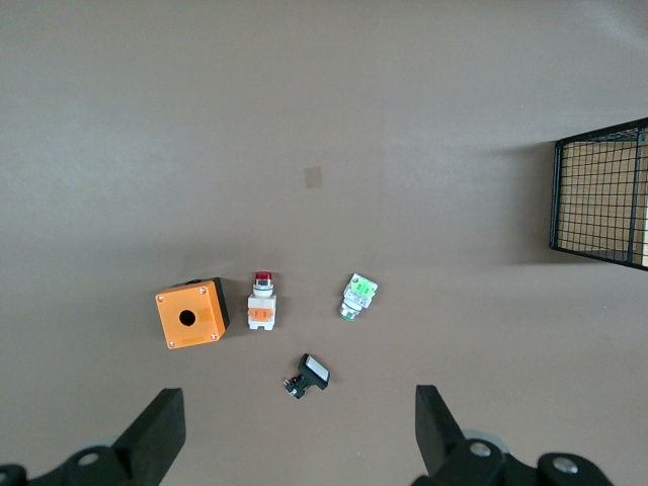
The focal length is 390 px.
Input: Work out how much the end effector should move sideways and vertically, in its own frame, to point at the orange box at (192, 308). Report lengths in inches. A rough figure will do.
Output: 7 in to the left, 2 in down
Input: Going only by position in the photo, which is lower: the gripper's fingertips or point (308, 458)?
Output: point (308, 458)
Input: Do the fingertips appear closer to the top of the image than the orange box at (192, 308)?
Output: no
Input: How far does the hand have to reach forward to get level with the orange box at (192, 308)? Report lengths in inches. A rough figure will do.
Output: around 14 in
